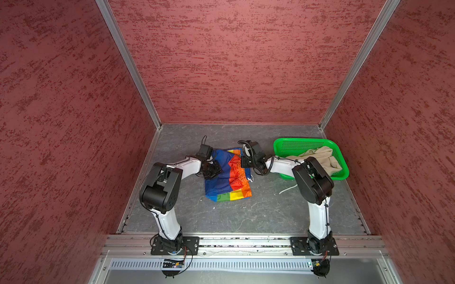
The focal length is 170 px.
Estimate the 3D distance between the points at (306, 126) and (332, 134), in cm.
17.5
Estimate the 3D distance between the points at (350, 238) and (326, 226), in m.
0.293
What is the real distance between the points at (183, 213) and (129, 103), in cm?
65.3
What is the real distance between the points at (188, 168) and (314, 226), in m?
0.517
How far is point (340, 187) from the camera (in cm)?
95.0
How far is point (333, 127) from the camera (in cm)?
116.2
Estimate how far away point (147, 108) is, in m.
1.124
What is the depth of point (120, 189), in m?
0.856
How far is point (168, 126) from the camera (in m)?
1.230
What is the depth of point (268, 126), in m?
1.248
